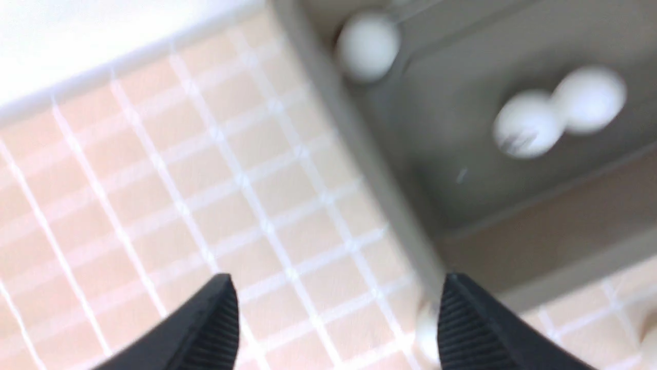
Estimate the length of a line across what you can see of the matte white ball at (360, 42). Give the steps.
Actual span ~ 4.0 cm
Opposite edges: (340, 32), (394, 59)
Span in pixels = sqrt((394 - 340)**2 + (59 - 32)**2) = 60 px
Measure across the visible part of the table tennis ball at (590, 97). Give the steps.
Actual span ~ 4.1 cm
Opposite edges: (578, 69), (604, 127)
Span in pixels = sqrt((604 - 578)**2 + (127 - 69)**2) = 64 px
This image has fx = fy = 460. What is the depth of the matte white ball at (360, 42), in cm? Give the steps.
Depth = focal length * actual span / span in pixels = 460 * 4.0 / 60 = 30.7 cm
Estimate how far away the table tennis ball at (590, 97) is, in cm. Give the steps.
Depth = focal length * actual span / span in pixels = 460 * 4.1 / 64 = 29.5 cm
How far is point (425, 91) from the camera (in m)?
0.334
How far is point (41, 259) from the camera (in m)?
0.336
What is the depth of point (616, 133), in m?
0.325
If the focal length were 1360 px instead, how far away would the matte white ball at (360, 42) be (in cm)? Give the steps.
Depth = focal length * actual span / span in pixels = 1360 * 4.0 / 60 = 90.7 cm
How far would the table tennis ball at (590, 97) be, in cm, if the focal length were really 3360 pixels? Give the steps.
Depth = focal length * actual span / span in pixels = 3360 * 4.1 / 64 = 215.2 cm
